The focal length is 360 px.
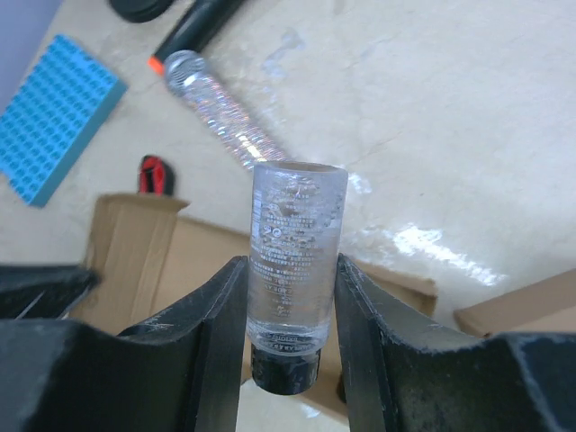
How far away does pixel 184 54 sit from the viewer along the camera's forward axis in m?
0.359

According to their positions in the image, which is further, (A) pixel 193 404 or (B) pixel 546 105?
(B) pixel 546 105

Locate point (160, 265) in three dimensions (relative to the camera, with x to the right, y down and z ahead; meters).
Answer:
(-0.106, 0.034, 0.277)

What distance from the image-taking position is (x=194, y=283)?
273 mm

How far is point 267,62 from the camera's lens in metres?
0.381

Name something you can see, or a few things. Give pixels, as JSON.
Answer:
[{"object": "clear bottle", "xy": [292, 225]}]

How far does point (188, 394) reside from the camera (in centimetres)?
6.3

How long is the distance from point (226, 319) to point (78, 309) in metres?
0.218

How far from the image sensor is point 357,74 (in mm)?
352

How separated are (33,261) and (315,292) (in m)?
0.455

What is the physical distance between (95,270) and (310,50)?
291 mm

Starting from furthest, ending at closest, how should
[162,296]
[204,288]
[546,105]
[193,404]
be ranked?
[546,105] → [162,296] → [204,288] → [193,404]

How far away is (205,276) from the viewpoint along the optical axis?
0.271 metres

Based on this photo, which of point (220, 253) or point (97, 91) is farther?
point (97, 91)

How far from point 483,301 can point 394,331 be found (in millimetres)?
263

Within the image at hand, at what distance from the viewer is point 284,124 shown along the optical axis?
0.366 m

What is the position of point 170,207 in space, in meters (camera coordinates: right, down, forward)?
(-0.095, -0.011, 0.269)

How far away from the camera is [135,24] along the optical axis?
0.441 metres
